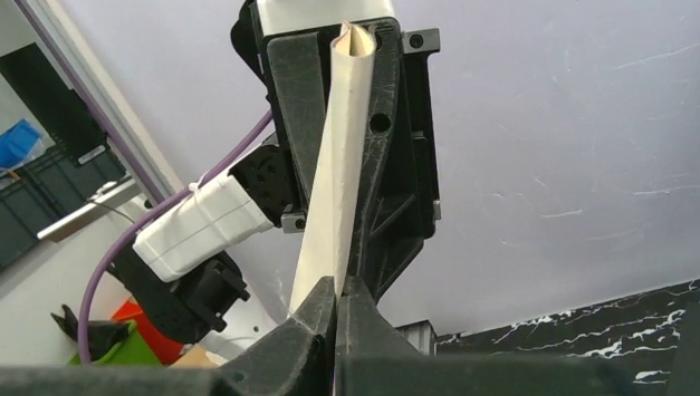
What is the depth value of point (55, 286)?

About 242cm.

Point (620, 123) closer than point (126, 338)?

Yep.

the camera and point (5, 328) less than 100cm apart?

Nope.

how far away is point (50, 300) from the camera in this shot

About 237cm.

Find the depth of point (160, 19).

About 68cm.

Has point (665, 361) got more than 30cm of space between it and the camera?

Yep.

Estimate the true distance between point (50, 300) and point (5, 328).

About 26cm.

